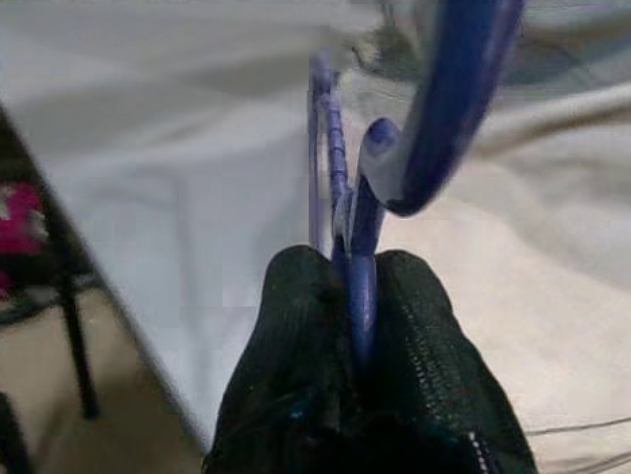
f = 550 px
Of the two, the point at (553, 428) and the point at (108, 423), the farther is the point at (108, 423).
Between the point at (596, 439) and the point at (146, 247), the lens is nearest to the point at (596, 439).
The distance separating the point at (182, 208) and the point at (108, 423) is roughly 75 centimeters.
Of the point at (182, 208) and the point at (197, 416), the more remote from the camera is the point at (182, 208).
The point at (378, 168) lies at roughly 6 centimeters from the camera.
